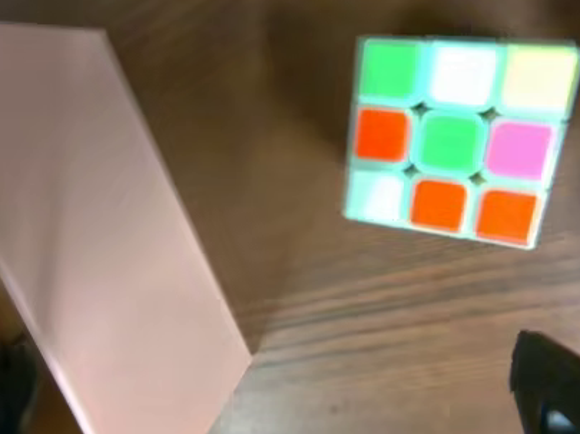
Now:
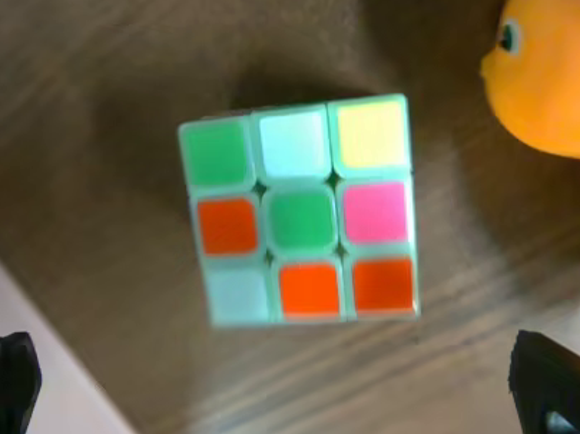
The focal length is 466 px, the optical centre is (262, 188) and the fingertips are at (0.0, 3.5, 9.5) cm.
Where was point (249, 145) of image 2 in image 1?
[423, 66]
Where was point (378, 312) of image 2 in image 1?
[495, 237]
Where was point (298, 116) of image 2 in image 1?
[476, 49]
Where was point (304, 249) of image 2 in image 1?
[444, 169]
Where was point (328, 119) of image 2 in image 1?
[504, 57]
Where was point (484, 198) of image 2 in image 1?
out of view
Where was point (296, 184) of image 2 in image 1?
[456, 110]
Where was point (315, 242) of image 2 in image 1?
[457, 165]
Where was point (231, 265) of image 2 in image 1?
[375, 168]
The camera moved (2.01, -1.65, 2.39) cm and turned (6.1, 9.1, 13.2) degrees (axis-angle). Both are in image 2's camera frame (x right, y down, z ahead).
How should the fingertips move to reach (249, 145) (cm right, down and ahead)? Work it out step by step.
Match in image 1: (423, 66)
Lens distortion: small
Corrected for the turn = (423, 66) rotated by (-6.1, -9.1, -13.2) degrees = (317, 98)
Disparity in x = 317 − 249 = 68 px
Pixels from centre = 317 − 262 = 55 px
Depth = (focal length × move right − pixels from centre × move ahead) ÷ disparity = (466 × 2.01 − 55 × 2.39) ÷ 68 = (936.66 − 131.45) ÷ 68 = 805.21 ÷ 68 = 11.8 cm
Right of the camera = (x − centre x) × depth ÷ focal length = (249 − 262) × 11.8 ÷ 466 = -0.3 cm
Down from the camera = (y − centre y) × depth ÷ focal length = (145 − 188) × 11.8 ÷ 466 = -1.1 cm
From the fingertips = (right, down, depth) − fingertips = (-0.3, -1.1, 11.8) − (0.0, 3.5, 9.5) = (-0.3, -4.6, 2.3) cm
Between the fingers? no
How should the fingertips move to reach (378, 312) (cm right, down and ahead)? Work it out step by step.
Match in image 1: (495, 237)
Lens distortion: small
Corrected for the turn = (495, 237) rotated by (-6.1, -9.1, -13.2) degrees = (421, 239)
Disparity in y = 239 − 312 = -73 px
Pixels from centre = 239 − 188 = 51 px
Depth = (focal length × move down − pixels from centre × move ahead) ÷ disparity = (466 × (-1.65) − 51 × 2.39) ÷ (-73) = (-768.9 − 121.89) ÷ (-73) = -890.79 ÷ (-73) = 12.2 cm
Right of the camera = (x − centre x) × depth ÷ focal length = (378 − 262) × 12.2 ÷ 466 = 3.0 cm
Down from the camera = (y − centre y) × depth ÷ focal length = (312 − 188) × 12.2 ÷ 466 = 3.2 cm
From the fingertips = (right, down, depth) − fingertips = (3.0, 3.2, 12.2) − (0.0, 3.5, 9.5) = (3.0, -0.3, 2.7) cm
Between the fingers? no
